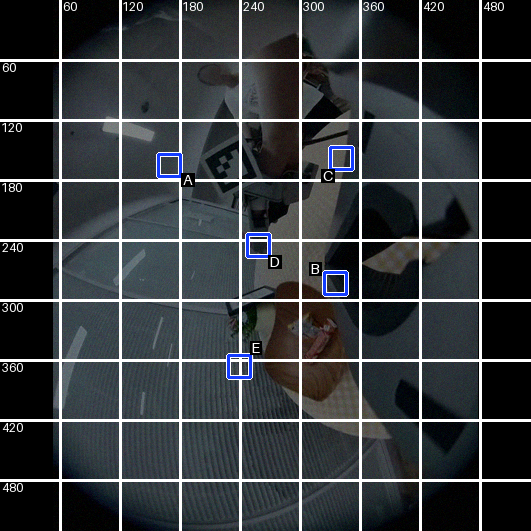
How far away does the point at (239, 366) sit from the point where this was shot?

around 0.514 m

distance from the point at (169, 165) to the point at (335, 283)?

around 3.903 m

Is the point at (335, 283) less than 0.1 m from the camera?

yes

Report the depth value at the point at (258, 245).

around 0.229 m

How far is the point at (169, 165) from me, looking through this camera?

around 2.064 m

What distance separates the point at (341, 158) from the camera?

around 0.258 m

